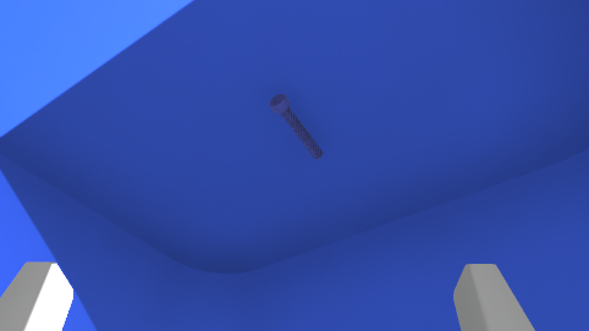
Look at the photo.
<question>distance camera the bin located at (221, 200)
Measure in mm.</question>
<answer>209 millimeters</answer>
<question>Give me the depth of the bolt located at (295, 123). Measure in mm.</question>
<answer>168 millimeters</answer>
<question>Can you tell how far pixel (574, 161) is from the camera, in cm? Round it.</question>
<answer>18 centimeters</answer>
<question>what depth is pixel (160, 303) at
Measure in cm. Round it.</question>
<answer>23 centimeters</answer>
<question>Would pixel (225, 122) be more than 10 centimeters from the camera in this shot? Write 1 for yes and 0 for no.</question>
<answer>1</answer>
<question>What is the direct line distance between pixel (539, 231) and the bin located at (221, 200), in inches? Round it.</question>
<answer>5 inches</answer>
